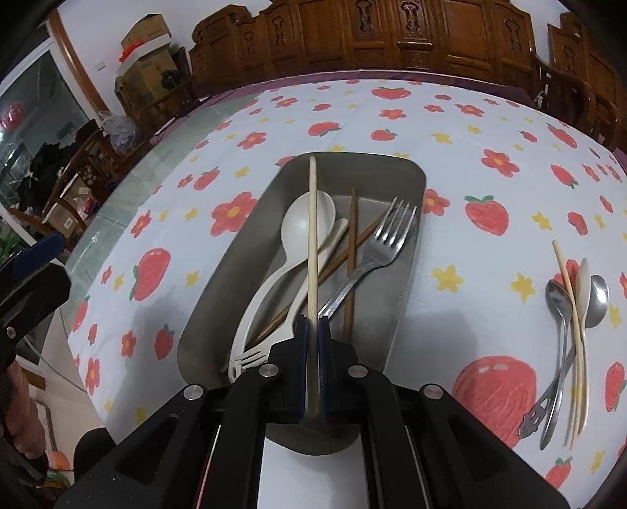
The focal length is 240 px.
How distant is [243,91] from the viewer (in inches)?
42.47

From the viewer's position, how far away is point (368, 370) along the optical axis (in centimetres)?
8.0

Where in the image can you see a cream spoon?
(583, 282)

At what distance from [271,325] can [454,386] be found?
139 mm

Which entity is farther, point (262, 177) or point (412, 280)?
point (262, 177)

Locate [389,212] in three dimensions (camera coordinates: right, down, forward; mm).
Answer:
(67, -45, 200)

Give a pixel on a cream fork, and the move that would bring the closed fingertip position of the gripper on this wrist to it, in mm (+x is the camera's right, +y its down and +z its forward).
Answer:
(251, 356), offset (-44, 29, 29)

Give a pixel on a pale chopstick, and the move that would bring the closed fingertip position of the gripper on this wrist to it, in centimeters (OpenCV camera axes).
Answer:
(312, 235), offset (-0.1, -5.4, 2.1)

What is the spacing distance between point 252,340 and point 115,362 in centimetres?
20.8

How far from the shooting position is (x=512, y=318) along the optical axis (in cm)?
13.3

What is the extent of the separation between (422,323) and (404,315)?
0.049 feet

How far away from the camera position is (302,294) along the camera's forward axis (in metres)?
0.178

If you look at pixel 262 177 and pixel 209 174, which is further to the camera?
pixel 209 174

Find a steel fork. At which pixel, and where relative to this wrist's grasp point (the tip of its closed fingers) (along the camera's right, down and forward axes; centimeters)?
(388, 235), offset (6.1, -6.0, 6.1)

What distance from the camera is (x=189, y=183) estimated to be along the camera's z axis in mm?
356

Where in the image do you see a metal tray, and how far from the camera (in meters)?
[412,172], 0.170 meters

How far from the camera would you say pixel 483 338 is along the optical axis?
135 mm

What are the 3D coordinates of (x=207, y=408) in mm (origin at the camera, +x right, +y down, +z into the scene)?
(-34, 47, 64)

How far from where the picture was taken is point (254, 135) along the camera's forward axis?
15.19 inches

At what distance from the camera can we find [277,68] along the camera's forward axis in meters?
1.033

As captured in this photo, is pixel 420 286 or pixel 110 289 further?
pixel 110 289

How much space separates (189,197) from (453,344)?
37.9 cm
